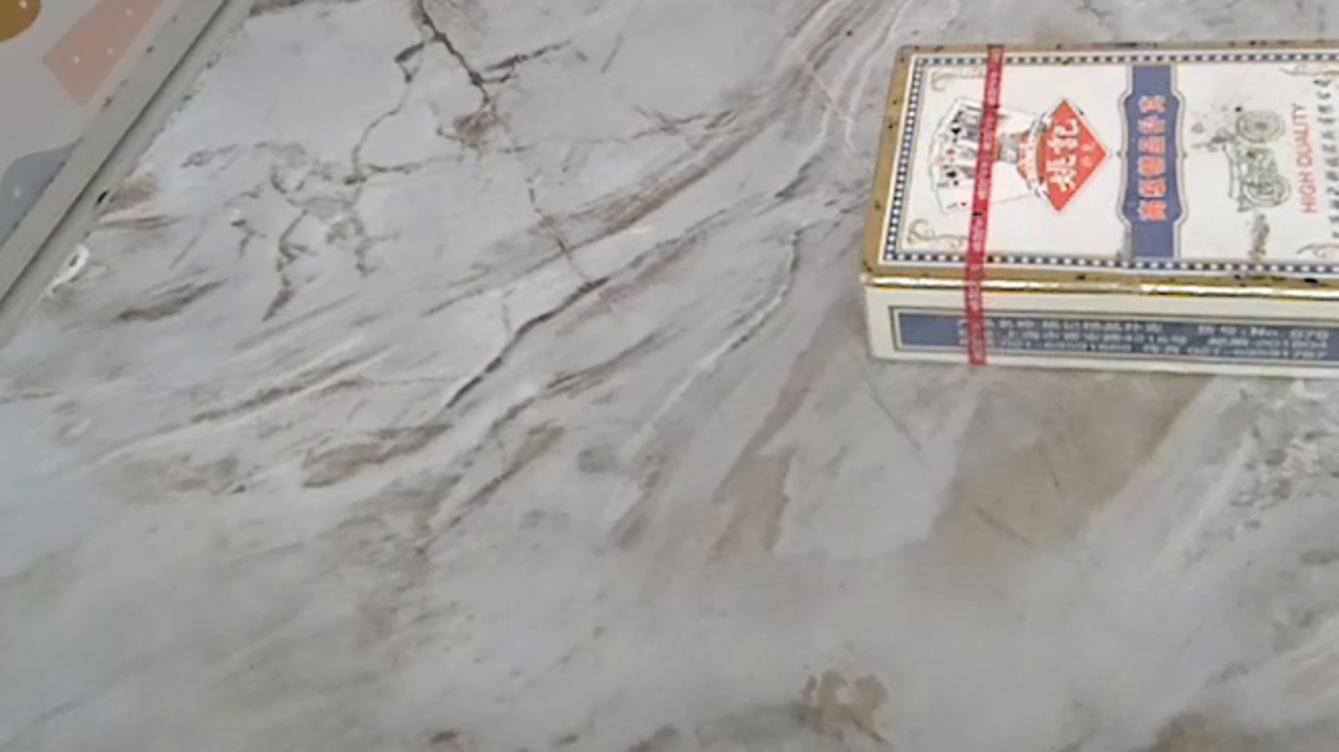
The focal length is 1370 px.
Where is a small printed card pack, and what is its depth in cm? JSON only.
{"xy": [1146, 202], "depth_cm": 22.4}
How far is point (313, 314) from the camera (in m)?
0.270
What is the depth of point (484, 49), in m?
0.318
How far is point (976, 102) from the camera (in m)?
0.246
